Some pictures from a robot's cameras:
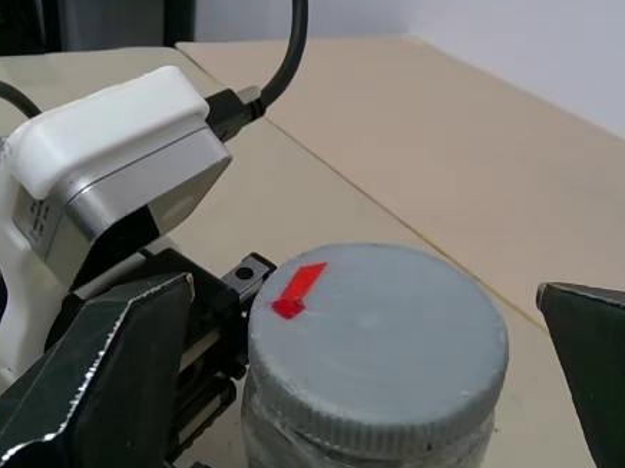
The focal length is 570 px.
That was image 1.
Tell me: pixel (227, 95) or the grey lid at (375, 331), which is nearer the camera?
the grey lid at (375, 331)

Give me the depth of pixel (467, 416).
around 94 mm

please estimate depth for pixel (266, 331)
around 102 mm

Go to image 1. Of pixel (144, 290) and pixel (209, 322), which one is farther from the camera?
pixel (209, 322)

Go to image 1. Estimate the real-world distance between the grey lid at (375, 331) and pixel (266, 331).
around 20 mm

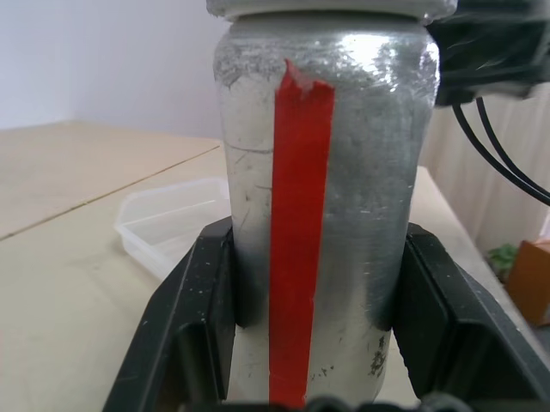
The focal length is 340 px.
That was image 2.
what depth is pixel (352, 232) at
around 64 mm

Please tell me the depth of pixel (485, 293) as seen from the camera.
around 64 mm

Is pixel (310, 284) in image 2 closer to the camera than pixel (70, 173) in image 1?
yes

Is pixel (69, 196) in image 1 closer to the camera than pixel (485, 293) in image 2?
no

